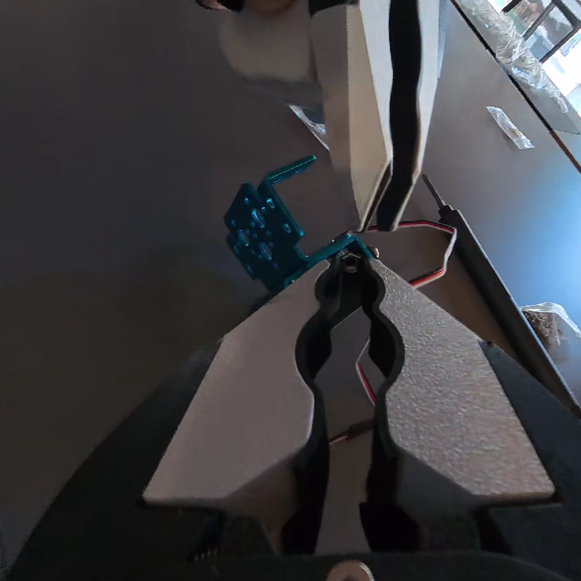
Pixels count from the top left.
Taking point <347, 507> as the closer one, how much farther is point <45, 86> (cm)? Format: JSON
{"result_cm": 5.3}
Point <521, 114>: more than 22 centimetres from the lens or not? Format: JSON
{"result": true}
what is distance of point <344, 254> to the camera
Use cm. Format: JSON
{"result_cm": 14.8}
